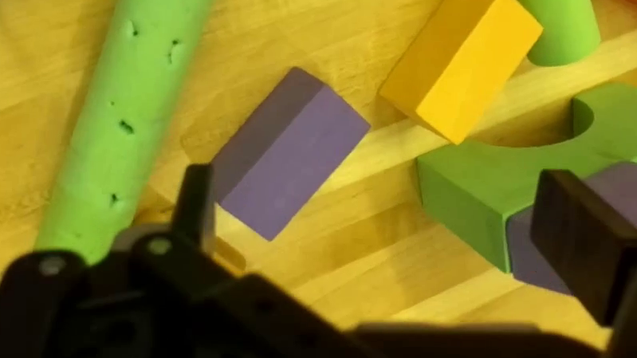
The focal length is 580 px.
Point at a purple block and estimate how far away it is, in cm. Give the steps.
Pixel: (302, 131)
Edges: (230, 213), (336, 93)
Apparent size = sqrt((336 - 230)^2 + (213 - 93)^2) = 160 px
Actual size ≈ 7.3 cm
Distance from the camera = focal length * actual size / apparent size = 580 * 7.3 / 160 = 26.5 cm
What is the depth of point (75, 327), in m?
0.100
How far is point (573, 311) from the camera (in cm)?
43.5
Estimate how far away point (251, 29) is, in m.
0.286
